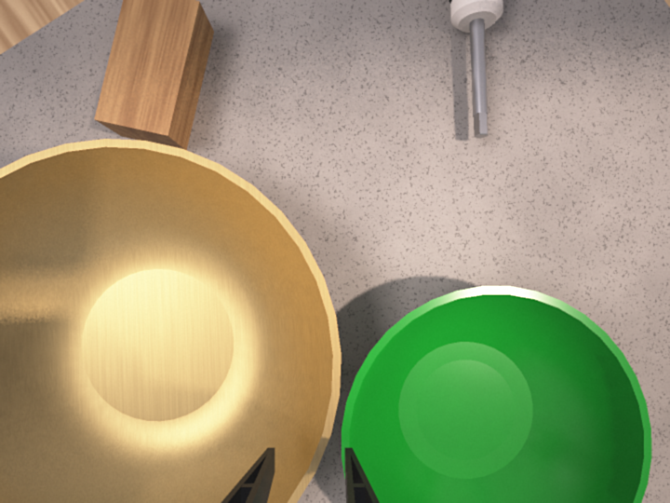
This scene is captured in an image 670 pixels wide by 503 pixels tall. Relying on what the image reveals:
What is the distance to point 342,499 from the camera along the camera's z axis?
0.192 meters

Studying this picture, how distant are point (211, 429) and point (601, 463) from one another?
16.7cm

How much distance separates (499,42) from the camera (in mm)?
201

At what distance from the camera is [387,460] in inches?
7.09

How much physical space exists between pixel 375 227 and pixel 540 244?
80 millimetres

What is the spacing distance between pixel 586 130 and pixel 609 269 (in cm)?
6.8

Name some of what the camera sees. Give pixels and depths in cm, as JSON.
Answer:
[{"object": "bowl", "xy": [499, 406], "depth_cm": 19.1}, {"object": "screwdriver", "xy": [475, 23], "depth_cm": 18.6}, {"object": "block", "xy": [155, 71], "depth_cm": 17.4}]

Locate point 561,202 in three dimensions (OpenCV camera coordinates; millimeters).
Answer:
(110, -24, 199)

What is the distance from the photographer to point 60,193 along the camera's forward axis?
16.5 centimetres

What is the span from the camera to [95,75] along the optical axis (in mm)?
197

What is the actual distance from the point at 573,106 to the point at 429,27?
0.080m

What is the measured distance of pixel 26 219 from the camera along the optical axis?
0.547ft

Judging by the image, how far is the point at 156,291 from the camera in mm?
190

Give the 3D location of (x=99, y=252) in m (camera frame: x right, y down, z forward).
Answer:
(-0.107, 0.001, 0.186)

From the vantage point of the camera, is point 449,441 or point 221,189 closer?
point 221,189

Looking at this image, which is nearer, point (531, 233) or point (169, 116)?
point (169, 116)

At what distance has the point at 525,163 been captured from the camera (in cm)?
19.9
